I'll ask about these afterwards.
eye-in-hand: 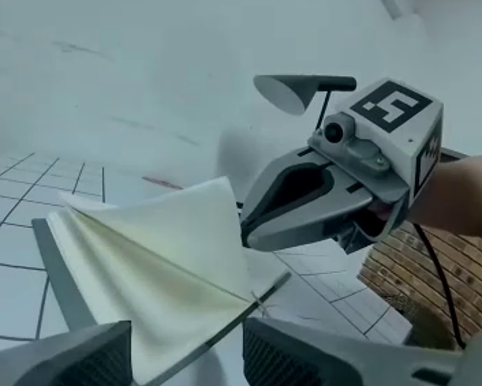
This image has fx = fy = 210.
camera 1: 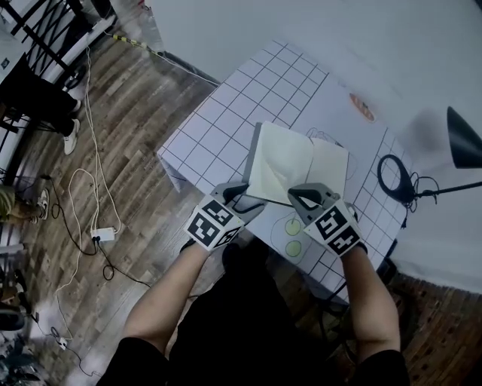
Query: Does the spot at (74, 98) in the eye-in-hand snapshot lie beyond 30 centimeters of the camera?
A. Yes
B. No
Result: A.
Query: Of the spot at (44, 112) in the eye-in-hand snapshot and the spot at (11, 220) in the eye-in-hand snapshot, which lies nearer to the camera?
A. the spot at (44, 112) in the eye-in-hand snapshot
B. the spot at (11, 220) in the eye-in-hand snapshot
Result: B.
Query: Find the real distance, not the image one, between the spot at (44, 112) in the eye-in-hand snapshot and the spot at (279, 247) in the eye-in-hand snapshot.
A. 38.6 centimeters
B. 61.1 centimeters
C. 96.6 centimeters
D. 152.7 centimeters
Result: B.
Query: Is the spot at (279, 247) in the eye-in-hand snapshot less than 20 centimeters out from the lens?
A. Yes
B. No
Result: A.
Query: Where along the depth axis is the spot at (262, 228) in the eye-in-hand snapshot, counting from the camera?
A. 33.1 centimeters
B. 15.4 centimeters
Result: B.
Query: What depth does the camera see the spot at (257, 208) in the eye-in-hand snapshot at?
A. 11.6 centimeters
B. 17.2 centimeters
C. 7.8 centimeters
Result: B.
